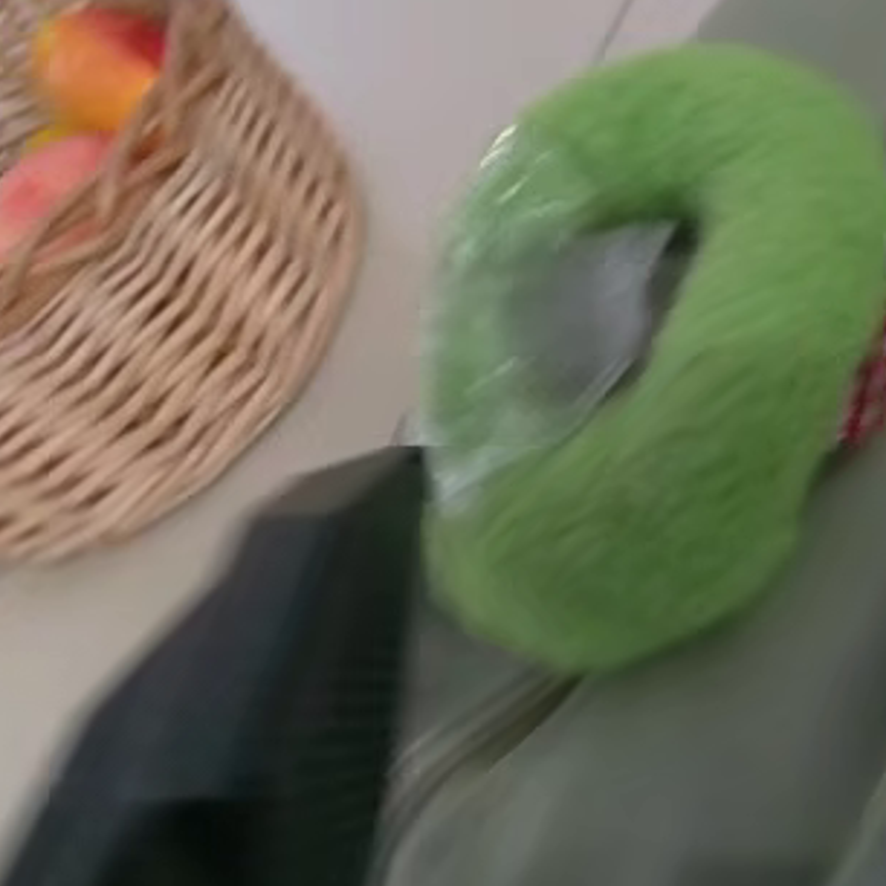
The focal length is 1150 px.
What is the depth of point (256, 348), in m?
0.34
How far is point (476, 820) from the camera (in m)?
0.10
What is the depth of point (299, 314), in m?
0.36
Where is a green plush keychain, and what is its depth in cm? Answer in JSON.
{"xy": [589, 545], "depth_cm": 9.8}
